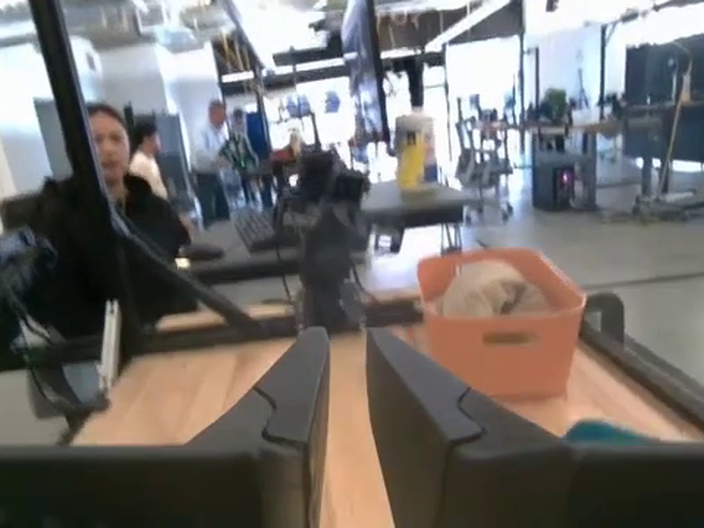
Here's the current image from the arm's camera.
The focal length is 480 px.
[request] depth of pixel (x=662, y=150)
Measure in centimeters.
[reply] 453 centimeters.
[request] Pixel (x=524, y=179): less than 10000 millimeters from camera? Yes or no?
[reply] Yes.
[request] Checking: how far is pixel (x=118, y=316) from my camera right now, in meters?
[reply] 0.78 meters.
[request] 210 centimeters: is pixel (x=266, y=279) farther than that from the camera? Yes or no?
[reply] No.
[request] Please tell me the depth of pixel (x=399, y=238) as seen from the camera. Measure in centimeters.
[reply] 71 centimeters.
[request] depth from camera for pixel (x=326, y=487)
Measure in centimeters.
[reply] 48 centimeters.
